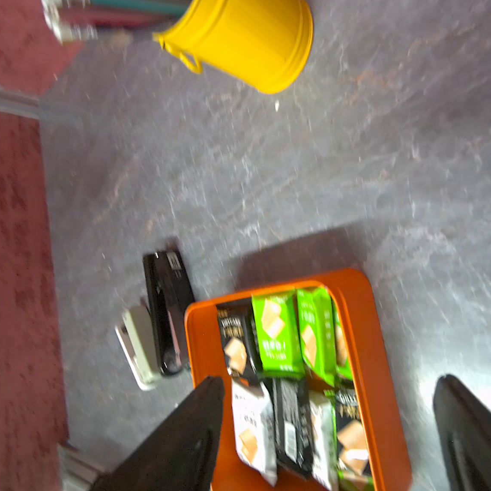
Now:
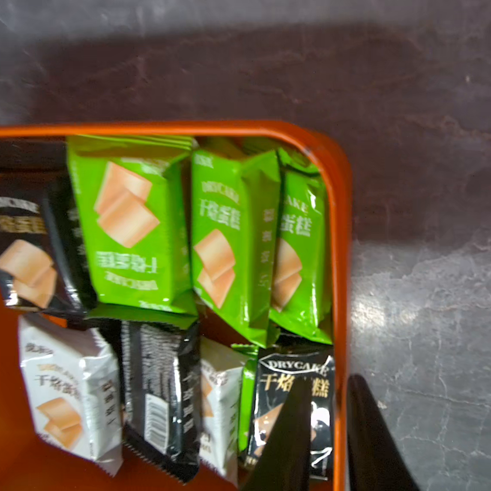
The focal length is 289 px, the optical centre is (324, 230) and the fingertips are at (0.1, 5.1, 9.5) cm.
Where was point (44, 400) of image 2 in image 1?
[241, 431]
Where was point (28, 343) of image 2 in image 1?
[235, 394]
